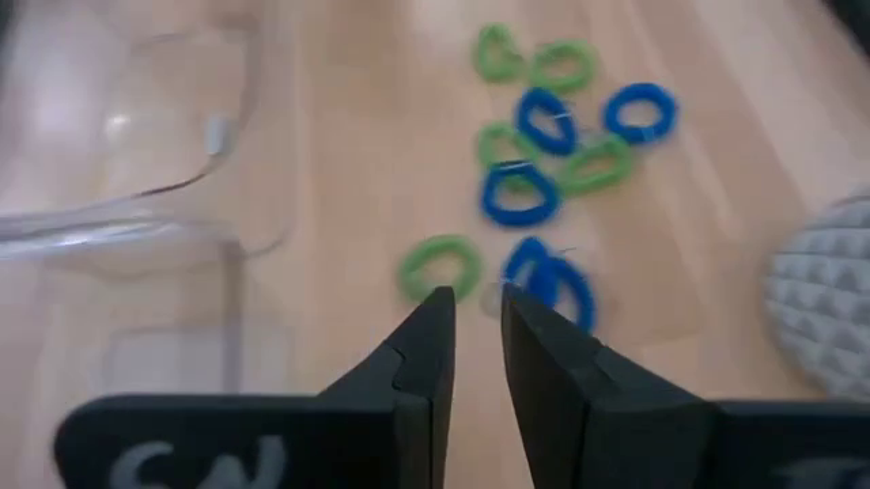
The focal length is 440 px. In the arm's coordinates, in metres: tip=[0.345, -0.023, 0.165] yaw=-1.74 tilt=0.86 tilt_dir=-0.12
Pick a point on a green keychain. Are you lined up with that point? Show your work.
Green keychain: at (499, 63)
Spot straight below the gripper: (463, 412)
Offset right in the image ≈ 0.036 m
Offset up in the image ≈ 0.261 m
Image right, in the arm's axes = (cos(yaw), sin(yaw)) = (cos(-1.74), sin(-1.74)) = (-0.168, -0.986)
Image up, in the arm's axes = (-sin(yaw), cos(yaw)) = (0.986, -0.168)
Move = offset right * image right + offset up * image up = 0.036 * (-0.168, -0.986) + 0.261 * (0.986, -0.168) = (0.251, -0.079) m
New position = tip + move = (0.345, -0.023) + (0.251, -0.079) = (0.596, -0.102) m
Distance to move = sqrt(0.251^2 + (-0.079)^2) = 0.263 m
Lined up (within 0.02 m)? 0.263 >= 0.02, so no
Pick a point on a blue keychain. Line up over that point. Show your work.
Blue keychain: at (538, 99)
Spot straight below the gripper: (463, 412)
Offset right in the image ≈ 0.063 m
Offset up in the image ≈ 0.220 m
Image right, in the arm's axes = (cos(yaw), sin(yaw)) = (cos(-1.74), sin(-1.74)) = (-0.168, -0.986)
Image up, in the arm's axes = (-sin(yaw), cos(yaw)) = (0.986, -0.168)
Move = offset right * image right + offset up * image up = 0.063 * (-0.168, -0.986) + 0.220 * (0.986, -0.168) = (0.206, -0.099) m
New position = tip + move = (0.345, -0.023) + (0.206, -0.099) = (0.551, -0.122) m
Distance to move = sqrt(0.206^2 + (-0.099)^2) = 0.229 m
Lined up before the move (within 0.02 m)? 0.229 >= 0.02, so no
